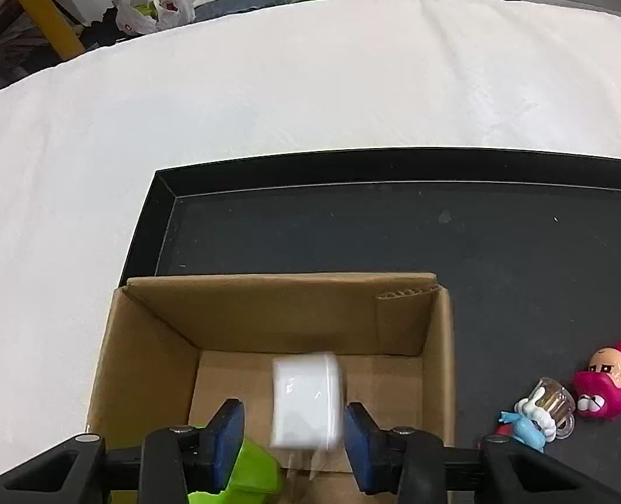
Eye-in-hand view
From the camera's viewpoint, the closer of the spot at (480, 242) and the spot at (565, 335) is the spot at (565, 335).
The camera's distance to the spot at (116, 119) comes out to 44 cm.
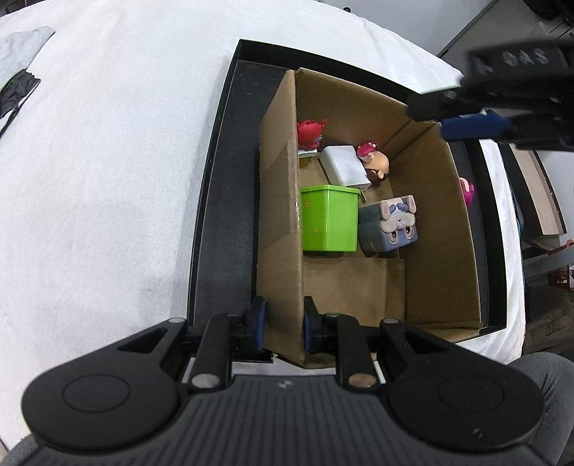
From the camera's viewpoint, the closer of the spot at (169, 82) and the spot at (310, 319) is the spot at (310, 319).
The camera's distance to the spot at (56, 202) comes out to 19 cm.
